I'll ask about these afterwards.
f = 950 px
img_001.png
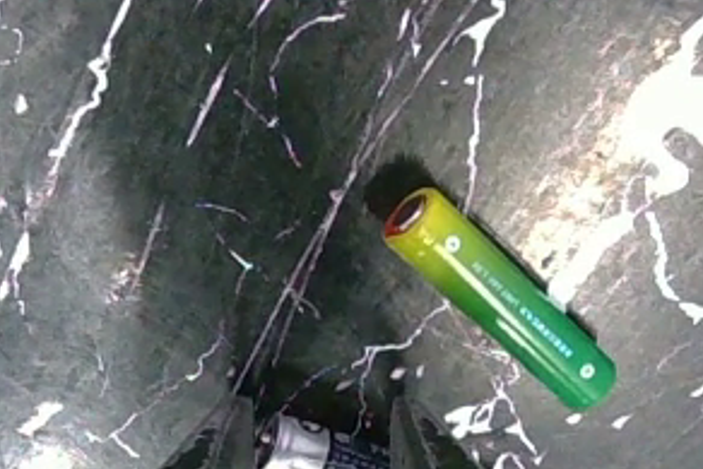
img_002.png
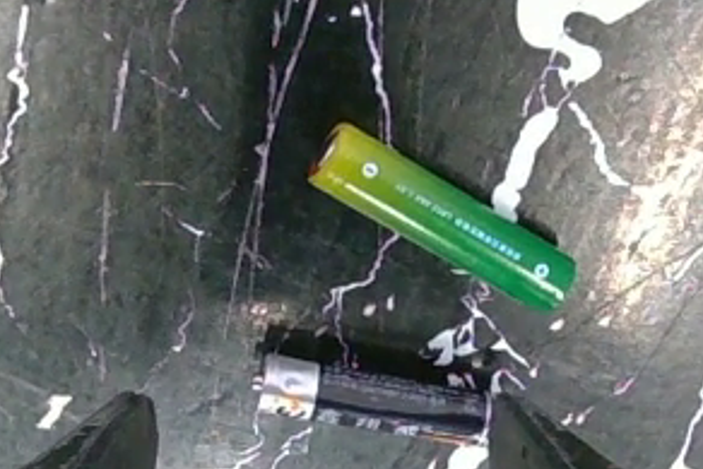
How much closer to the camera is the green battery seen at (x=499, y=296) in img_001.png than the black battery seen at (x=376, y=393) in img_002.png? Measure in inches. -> 1.0in
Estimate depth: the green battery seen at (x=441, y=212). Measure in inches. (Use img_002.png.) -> approx. 5.5in
